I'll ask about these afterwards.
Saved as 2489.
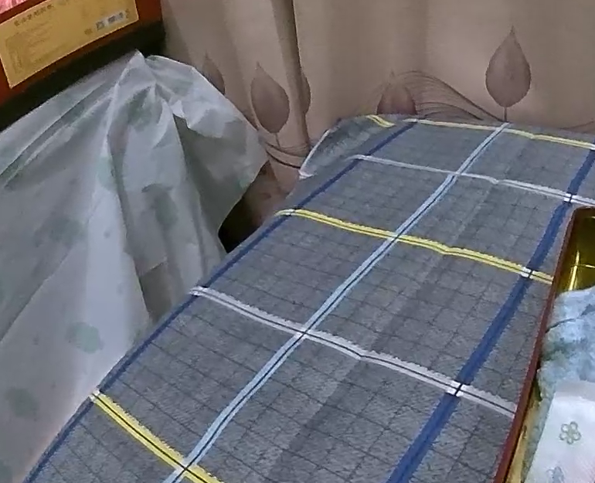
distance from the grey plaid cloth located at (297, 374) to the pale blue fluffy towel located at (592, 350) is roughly 159 mm
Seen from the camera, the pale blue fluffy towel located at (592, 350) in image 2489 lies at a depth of 171 mm.
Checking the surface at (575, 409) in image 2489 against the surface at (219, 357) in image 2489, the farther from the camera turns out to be the surface at (219, 357) in image 2489.
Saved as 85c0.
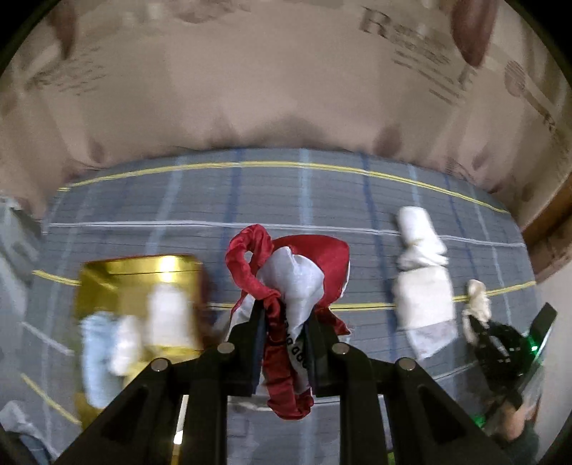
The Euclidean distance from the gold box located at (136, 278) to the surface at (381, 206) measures 370 mm.
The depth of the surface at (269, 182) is 317 mm.
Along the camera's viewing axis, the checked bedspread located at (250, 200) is 303 mm out.
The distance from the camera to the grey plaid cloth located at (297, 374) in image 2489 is 261 mm.
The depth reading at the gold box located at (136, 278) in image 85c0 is 238 mm.
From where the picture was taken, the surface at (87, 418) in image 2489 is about 280 mm away.
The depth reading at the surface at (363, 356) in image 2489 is 260 mm.
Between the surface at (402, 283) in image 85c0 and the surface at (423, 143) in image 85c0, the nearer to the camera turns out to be the surface at (402, 283) in image 85c0.
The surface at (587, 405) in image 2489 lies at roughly 141 mm from the camera.
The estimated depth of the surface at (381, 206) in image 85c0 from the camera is 317 mm.
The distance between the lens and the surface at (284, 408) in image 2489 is 243 mm.
